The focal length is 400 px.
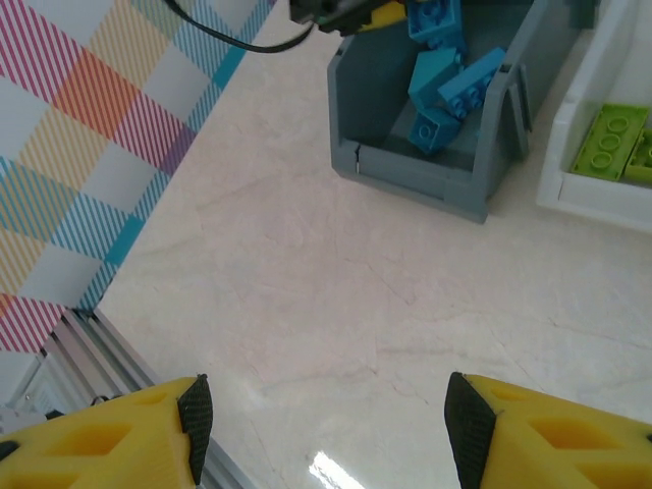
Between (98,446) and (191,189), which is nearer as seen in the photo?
(98,446)

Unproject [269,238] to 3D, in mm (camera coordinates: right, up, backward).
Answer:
(-60, 8, -466)

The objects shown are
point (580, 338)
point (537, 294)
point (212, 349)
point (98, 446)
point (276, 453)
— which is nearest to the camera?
point (98, 446)

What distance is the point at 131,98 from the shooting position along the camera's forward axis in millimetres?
588

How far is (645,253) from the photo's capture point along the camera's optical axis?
0.929ft

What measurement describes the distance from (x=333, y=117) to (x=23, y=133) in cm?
41.9

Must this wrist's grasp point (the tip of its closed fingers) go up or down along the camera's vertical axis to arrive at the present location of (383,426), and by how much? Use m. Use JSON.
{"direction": "down", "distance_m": 0.116}

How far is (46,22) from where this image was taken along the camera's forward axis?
485 millimetres

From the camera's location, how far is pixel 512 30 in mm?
393

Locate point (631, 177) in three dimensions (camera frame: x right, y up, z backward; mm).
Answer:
(227, 50, -291)

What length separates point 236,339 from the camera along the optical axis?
44.0 cm

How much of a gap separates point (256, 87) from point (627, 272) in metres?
0.495

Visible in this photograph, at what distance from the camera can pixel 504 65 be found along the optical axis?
0.258m

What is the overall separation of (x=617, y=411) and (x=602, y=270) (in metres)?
0.097

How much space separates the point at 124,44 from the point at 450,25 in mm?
444

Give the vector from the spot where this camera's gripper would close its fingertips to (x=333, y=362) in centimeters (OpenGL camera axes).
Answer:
(1.0, -7.4, -28.2)

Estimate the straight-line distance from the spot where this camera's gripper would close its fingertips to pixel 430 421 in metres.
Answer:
0.261

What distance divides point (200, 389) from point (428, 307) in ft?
0.949

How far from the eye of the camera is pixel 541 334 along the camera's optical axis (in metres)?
0.298

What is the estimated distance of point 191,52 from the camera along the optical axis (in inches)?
24.74

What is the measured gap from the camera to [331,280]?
0.405 meters

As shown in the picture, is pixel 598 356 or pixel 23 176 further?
pixel 23 176

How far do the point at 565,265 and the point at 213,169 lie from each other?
0.443 metres

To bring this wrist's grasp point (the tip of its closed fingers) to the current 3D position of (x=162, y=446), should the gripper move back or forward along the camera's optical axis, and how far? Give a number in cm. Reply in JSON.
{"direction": "back", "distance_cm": 2.6}

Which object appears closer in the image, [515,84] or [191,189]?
[515,84]

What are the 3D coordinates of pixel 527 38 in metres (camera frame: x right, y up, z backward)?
(0.133, 0.134, -0.255)

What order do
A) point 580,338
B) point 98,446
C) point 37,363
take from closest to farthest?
point 98,446
point 580,338
point 37,363
